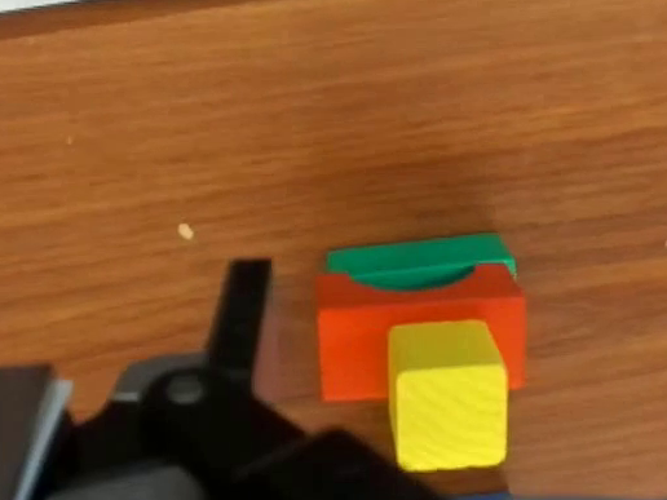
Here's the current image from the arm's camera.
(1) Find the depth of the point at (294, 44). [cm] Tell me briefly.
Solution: Roughly 30.3 cm from the viewpoint.
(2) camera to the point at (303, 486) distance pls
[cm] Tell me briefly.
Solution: Close to 9.1 cm.
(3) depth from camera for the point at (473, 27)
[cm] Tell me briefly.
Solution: Estimated at 30.1 cm.
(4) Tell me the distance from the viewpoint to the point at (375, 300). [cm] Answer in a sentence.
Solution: I'd estimate 27.3 cm.
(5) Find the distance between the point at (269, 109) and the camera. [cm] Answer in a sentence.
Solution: It's roughly 31.0 cm from the lens.
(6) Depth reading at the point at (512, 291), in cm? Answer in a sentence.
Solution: I'd say 27.5 cm.
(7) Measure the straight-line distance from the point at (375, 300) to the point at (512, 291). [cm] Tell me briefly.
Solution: Estimated: 4.0 cm.
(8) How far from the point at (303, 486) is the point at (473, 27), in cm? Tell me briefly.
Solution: Around 23.5 cm, point to point.
